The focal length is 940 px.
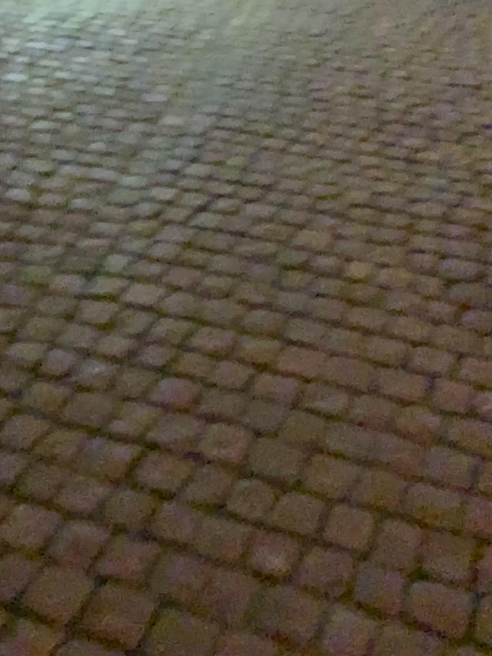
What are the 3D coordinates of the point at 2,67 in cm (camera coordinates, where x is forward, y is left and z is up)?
(373, 100, 106)

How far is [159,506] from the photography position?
1.74 meters

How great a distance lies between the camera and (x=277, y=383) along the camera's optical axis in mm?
2065

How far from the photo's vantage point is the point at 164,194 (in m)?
2.85

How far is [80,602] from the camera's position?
155 centimetres

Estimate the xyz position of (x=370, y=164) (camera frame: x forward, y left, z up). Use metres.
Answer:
(3.11, -0.41, 0.55)

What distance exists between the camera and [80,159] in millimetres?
3047

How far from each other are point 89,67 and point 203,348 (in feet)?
6.80

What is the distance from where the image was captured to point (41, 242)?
2560 millimetres

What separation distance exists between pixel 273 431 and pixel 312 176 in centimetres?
128

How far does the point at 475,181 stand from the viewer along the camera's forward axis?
3.02 metres

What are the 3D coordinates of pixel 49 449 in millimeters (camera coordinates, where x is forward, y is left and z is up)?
(1866, 385, -237)

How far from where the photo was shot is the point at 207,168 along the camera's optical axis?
9.95 feet

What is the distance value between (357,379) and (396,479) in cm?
32

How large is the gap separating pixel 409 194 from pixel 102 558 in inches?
66.3

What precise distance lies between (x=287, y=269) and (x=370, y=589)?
41.9 inches

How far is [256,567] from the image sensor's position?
1.63 meters
